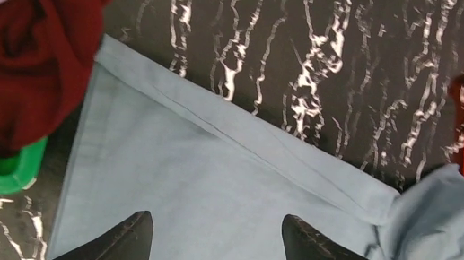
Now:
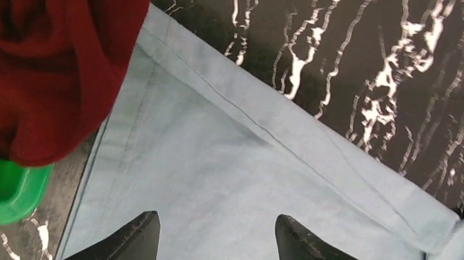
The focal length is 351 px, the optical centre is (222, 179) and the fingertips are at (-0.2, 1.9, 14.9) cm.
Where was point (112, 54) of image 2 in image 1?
[82, 59]
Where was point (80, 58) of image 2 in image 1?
[59, 60]
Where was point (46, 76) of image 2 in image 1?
[35, 78]
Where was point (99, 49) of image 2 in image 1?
[73, 56]
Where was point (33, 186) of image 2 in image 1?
[30, 162]
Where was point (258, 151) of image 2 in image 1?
[209, 144]
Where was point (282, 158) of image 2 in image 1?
[230, 148]
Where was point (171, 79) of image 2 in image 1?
[129, 89]
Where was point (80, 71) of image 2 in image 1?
[59, 69]
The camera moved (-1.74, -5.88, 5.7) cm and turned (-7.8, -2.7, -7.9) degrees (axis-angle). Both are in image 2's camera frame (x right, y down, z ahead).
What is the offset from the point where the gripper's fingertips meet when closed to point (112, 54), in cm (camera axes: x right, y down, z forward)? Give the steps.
Match in image 1: (82, 59)
Lens distortion: small
Without the rotation = (82, 59) rotated by (7.8, 2.7, 7.9) degrees = (115, -13)
Shift in y = -13 - 54 = -67 px
Pixels from centre = -13 - 179 = -192 px
Depth = (focal length · move down - pixels from centre · move ahead) / shift = (351 · (-5.88) - (-192) · 5.7) / (-67) = (-2063.88 - (-1094.4)) / (-67) = -969.48 / (-67) = 14.5 cm
Right of the camera = (x - centre x) · depth / focal length = (112 - 222) · 14.5 / 351 = -4.5 cm
Down from the camera = (y - centre y) · depth / focal length = (54 - 179) · 14.5 / 351 = -5.2 cm
From the fingertips = (right, down, depth) - fingertips = (-4.5, -5.2, 14.5) - (-0.2, 1.9, 14.9) = (-4.3, -7.1, -0.4) cm
If I closed now, would that point be between the fingertips? no
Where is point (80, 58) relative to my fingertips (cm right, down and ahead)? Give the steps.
Match in image 1: (59, 60)
Lens distortion: small
Without the rotation = (59, 60) rotated by (7.8, 2.7, 7.9) degrees = (91, -15)
Shift in y = -15 - 58 = -73 px
Pixels from centre = -15 - 179 = -194 px
Depth = (focal length · move down - pixels from centre · move ahead) / shift = (351 · (-5.88) - (-194) · 5.7) / (-73) = (-2063.88 - (-1105.8)) / (-73) = -958.08 / (-73) = 13.1 cm
Right of the camera = (x - centre x) · depth / focal length = (80 - 222) · 13.1 / 351 = -5.3 cm
Down from the camera = (y - centre y) · depth / focal length = (58 - 179) · 13.1 / 351 = -4.5 cm
From the fingertips = (right, down, depth) - fingertips = (-5.3, -4.5, 13.1) - (-0.2, 1.9, 14.9) = (-5.1, -6.4, -1.8) cm
If I closed now, would that point be between the fingertips? no
